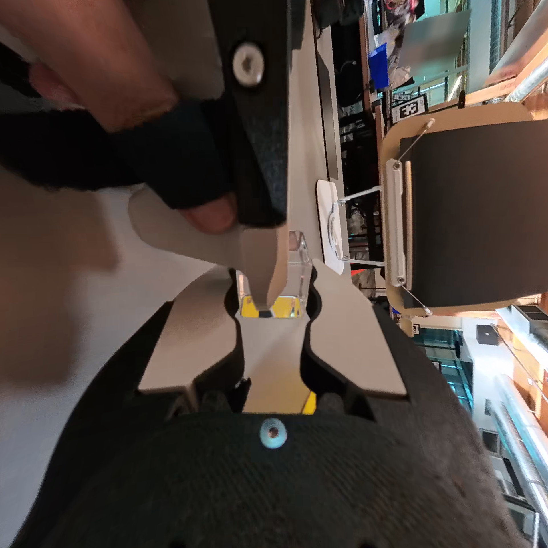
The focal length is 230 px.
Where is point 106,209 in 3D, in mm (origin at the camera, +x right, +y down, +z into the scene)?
(-94, -36, 129)

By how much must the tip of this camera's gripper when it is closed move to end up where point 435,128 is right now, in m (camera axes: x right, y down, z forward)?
(0.255, -0.222, 0.218)

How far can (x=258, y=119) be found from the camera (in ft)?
0.167

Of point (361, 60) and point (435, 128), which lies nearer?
point (435, 128)

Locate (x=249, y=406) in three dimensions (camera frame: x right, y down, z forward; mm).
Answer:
(-26, 137, 238)

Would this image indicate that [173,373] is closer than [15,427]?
Yes

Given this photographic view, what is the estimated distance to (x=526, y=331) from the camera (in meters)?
3.846

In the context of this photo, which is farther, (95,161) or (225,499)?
(95,161)

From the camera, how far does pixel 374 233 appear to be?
1773mm

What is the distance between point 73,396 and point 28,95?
0.133 meters

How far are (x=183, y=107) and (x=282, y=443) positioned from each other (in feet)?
0.266

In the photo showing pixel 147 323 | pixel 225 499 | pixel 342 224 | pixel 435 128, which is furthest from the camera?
pixel 342 224

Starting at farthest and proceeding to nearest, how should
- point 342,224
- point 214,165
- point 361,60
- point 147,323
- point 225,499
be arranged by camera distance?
point 361,60 > point 342,224 > point 147,323 > point 214,165 > point 225,499

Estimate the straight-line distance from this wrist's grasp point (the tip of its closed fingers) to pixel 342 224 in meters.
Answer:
0.545

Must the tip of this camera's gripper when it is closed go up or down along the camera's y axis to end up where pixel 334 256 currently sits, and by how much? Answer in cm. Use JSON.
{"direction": "up", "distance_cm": 3.5}

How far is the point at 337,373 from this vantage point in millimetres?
67

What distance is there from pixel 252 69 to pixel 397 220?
39.8cm

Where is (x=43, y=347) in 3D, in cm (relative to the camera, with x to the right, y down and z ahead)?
(-10.5, 3.3, 10.4)

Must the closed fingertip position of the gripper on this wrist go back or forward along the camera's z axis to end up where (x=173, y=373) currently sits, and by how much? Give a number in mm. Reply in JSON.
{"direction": "back", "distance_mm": 79}

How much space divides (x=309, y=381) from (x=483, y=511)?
0.044 metres

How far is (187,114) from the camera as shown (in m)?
0.056

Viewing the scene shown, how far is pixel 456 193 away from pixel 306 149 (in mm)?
259

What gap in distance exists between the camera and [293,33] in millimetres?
69

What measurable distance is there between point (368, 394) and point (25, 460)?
0.144 m

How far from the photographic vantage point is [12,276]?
0.318 ft

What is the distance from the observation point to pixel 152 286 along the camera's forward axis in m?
0.151

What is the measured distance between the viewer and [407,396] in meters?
0.062
